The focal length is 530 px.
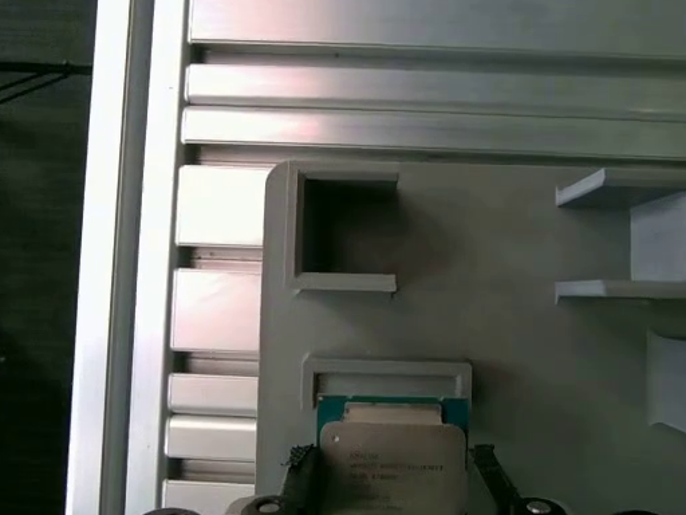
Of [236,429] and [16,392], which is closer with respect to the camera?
[236,429]

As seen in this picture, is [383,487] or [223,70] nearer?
[383,487]

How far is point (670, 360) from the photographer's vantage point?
0.585 ft

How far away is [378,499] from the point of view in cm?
15.1

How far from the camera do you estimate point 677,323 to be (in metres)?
0.189

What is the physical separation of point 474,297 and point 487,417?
4.4cm

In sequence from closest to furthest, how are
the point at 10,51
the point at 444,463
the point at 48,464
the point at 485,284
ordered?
the point at 444,463
the point at 485,284
the point at 48,464
the point at 10,51

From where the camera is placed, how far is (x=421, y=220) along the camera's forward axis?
19.5 centimetres

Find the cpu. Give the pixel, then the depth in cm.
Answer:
(393, 482), 15.1 cm

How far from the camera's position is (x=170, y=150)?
0.207 m

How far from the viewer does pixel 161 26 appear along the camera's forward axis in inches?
8.27

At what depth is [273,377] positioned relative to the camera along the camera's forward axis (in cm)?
19.3

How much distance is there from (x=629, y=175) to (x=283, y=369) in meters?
0.131

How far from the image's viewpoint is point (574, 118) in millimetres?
201

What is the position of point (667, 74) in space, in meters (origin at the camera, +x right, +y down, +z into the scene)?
(0.128, -0.072, 0.203)

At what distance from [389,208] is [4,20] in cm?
126.4

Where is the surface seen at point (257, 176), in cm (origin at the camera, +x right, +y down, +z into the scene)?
(-3.2, -3.1, 20.5)

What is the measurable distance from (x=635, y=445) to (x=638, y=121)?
121 mm
